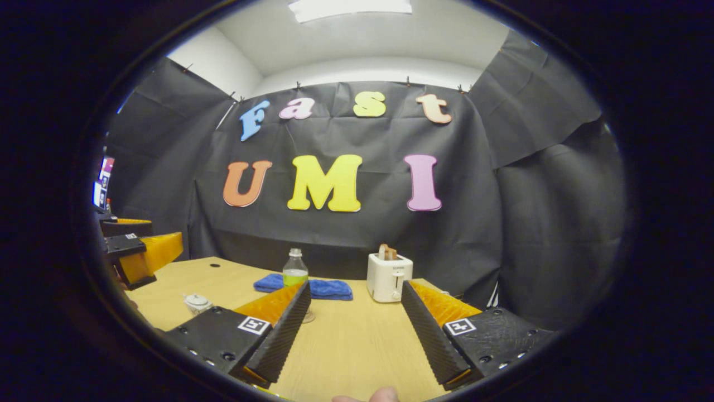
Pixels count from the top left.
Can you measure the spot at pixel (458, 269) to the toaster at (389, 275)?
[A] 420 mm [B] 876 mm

A

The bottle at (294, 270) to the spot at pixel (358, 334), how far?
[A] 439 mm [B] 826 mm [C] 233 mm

C

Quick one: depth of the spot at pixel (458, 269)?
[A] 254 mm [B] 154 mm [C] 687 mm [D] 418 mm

C

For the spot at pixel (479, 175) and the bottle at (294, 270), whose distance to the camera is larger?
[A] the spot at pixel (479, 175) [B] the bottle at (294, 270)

A

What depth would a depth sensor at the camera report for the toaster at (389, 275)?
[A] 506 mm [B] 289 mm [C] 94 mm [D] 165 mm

A

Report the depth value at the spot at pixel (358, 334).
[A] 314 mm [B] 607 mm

A

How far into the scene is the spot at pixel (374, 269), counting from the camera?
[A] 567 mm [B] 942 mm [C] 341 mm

A

